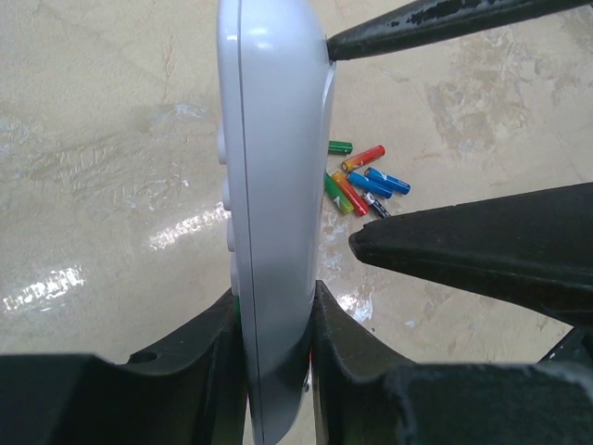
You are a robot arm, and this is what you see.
please estimate depth for point (x=341, y=311)
Measure in cm. 10.3 cm
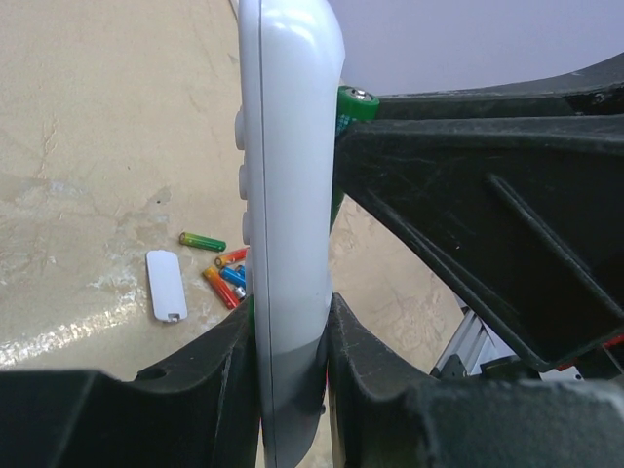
please estimate depth for point (x=380, y=440)
Measure in cm. 4.2 cm
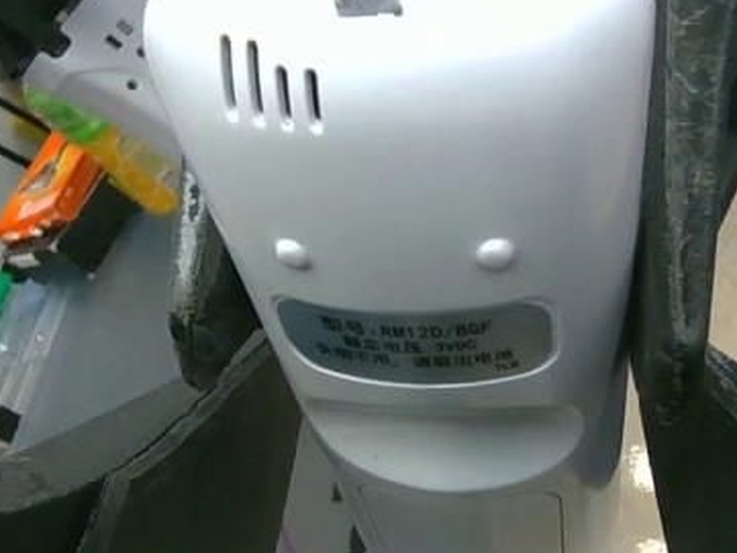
please estimate depth for point (x=503, y=441)
Measure in cm. 9.8 cm
